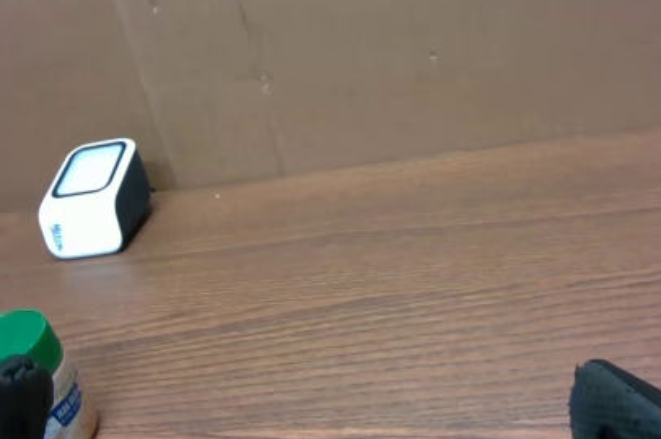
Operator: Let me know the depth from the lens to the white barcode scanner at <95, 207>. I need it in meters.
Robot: 0.543 m
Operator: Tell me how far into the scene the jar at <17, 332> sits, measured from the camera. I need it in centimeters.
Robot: 31.1 cm
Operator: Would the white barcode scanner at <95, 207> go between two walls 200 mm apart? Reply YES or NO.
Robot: YES
